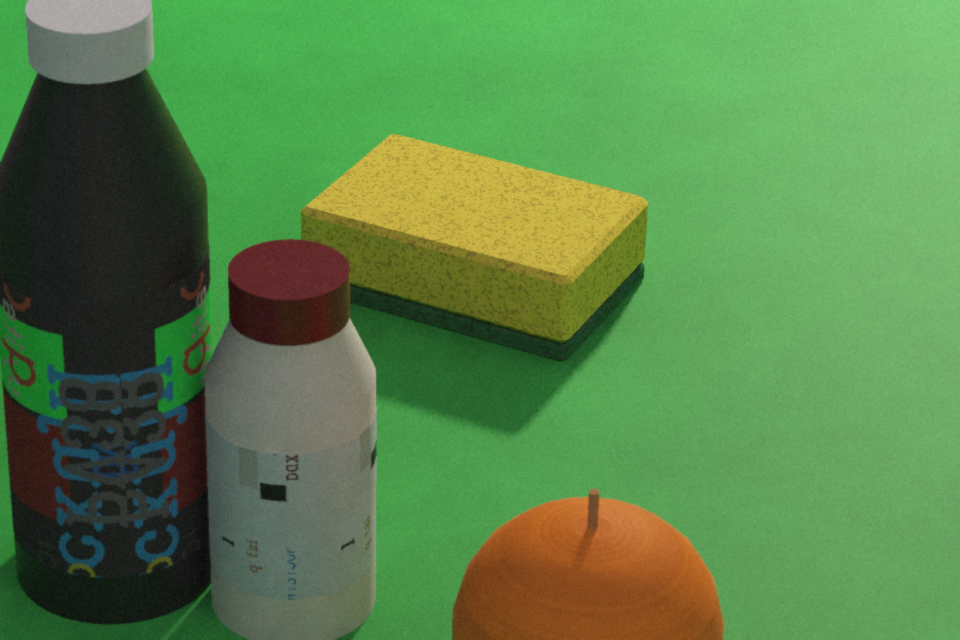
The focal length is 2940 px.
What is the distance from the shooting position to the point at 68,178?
70.0 centimetres

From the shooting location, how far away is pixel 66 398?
72.5 cm

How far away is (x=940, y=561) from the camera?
791mm

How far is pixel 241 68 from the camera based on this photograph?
40.99 inches

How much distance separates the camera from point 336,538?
74.0 centimetres

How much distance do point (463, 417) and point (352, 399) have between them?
0.416 feet

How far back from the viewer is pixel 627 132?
1.005 m

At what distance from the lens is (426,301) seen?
88.7 centimetres

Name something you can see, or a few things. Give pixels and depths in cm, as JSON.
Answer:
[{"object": "sponge", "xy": [482, 244], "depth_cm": 87.6}]

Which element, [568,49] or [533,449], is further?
[568,49]

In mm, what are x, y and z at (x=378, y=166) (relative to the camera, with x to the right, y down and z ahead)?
(-32, -48, 918)

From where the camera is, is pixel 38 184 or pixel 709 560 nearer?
pixel 38 184

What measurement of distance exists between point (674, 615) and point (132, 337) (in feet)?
0.488

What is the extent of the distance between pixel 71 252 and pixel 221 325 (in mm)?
188

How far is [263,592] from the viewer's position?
746mm

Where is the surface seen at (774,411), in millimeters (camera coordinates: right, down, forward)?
(86, 27, 854)

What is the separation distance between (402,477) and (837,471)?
0.123 metres

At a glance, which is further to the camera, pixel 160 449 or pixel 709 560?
pixel 709 560
